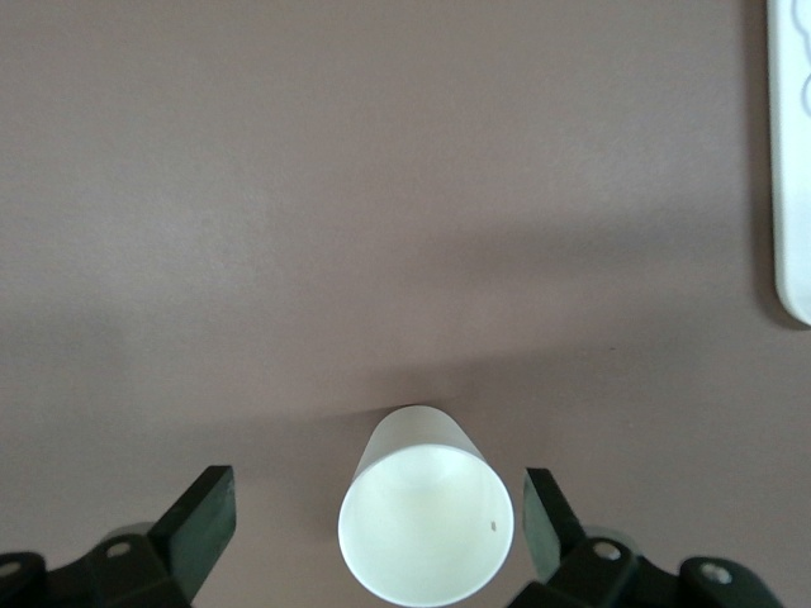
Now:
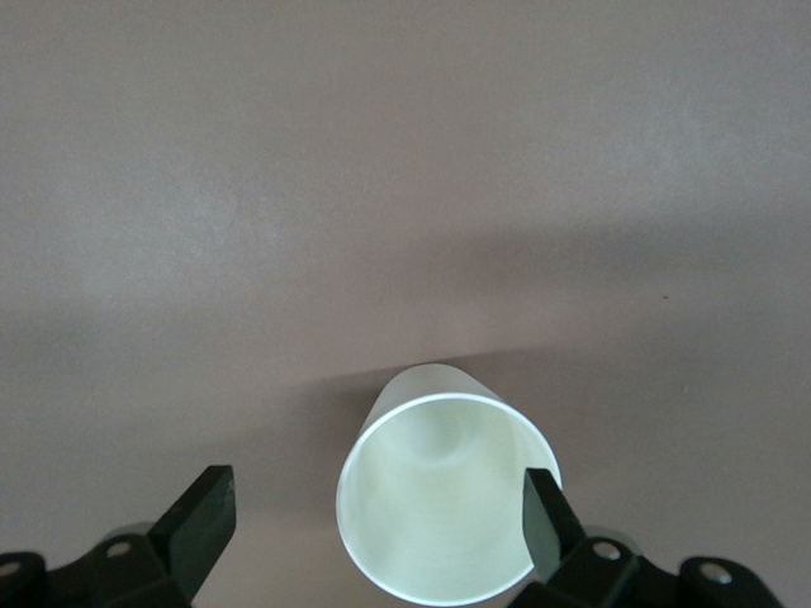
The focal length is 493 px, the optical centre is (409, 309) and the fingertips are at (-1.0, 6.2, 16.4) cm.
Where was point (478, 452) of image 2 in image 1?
[455, 481]
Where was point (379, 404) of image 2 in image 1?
[375, 437]
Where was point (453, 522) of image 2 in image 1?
[432, 539]
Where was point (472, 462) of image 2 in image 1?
[450, 489]
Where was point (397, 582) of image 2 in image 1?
[386, 587]
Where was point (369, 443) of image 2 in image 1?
[365, 473]
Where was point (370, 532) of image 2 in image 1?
[365, 546]
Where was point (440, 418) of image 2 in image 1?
[424, 450]
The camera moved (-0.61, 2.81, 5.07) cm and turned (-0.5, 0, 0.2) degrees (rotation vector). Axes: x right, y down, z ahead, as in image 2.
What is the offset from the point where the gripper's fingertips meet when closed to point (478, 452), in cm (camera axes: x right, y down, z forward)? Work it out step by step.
Same point in image 1: (455, 481)
Lens distortion: small
With the camera's turn undone = (455, 481) rotated by (0.5, 0, -0.2) degrees = (455, 476)
Shift in y = 476 - 452 = 24 px
Pixels from centre = 476 - 309 = 167 px
Depth = (focal length · move down - pixels from centre · move ahead) / shift = (493 · 2.81 - 167 · 5.07) / 24 = (1385.33 - 846.69) / 24 = 538.64 / 24 = 22.4 cm
Right of the camera = (x - centre x) · depth / focal length = (478 - 409) · 22.4 / 493 = 3.1 cm
Down from the camera = (y - centre y) · depth / focal length = (452 - 309) · 22.4 / 493 = 6.5 cm
From the fingertips = (right, down, depth) - fingertips = (3.1, 6.5, 22.4) - (-1.0, 6.2, 16.4) = (4.1, 0.3, 6.0) cm
Between the fingers? no
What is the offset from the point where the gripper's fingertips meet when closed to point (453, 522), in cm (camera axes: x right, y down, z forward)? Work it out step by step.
Same point in image 1: (432, 539)
Lens distortion: small
With the camera's turn undone = (432, 539) rotated by (0.5, 0, -0.2) degrees = (433, 534)
Shift in x = 433 - 453 = -20 px
Pixels from centre = 433 - 409 = 24 px
Depth = (focal length · move right - pixels from centre · move ahead) / shift = (493 · (-0.61) - 24 · 5.07) / (-20) = (-300.73 - 121.68) / (-20) = -422.41 / (-20) = 21.1 cm
Right of the camera = (x - centre x) · depth / focal length = (453 - 409) · 21.1 / 493 = 1.9 cm
Down from the camera = (y - centre y) · depth / focal length = (522 - 309) · 21.1 / 493 = 9.1 cm
From the fingertips = (right, down, depth) - fingertips = (1.9, 9.1, 21.1) - (-1.0, 6.2, 16.4) = (2.9, 2.9, 4.7) cm
Between the fingers? no
